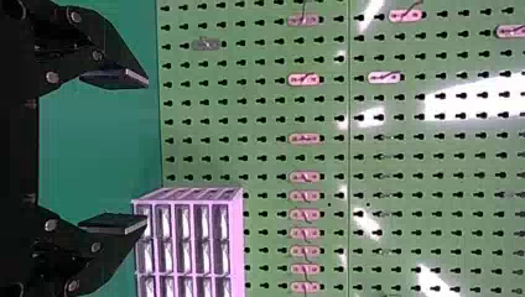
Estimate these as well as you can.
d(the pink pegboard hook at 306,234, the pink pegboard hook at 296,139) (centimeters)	25.3
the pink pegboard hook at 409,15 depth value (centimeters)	65.0
